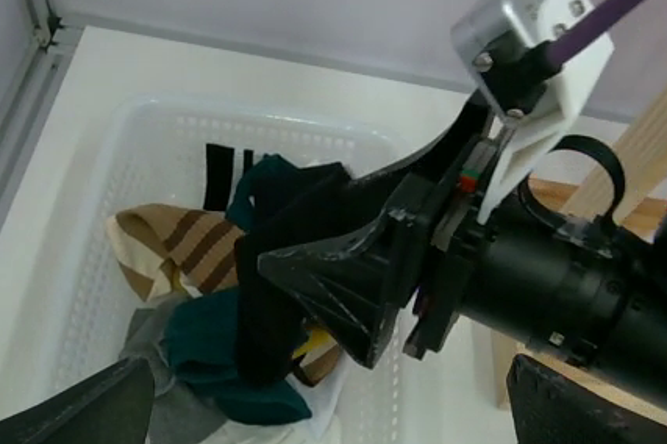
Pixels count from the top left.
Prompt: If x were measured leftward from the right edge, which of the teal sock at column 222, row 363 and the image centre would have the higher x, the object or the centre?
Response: the object

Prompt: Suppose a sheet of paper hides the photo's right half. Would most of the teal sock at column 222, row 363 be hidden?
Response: no

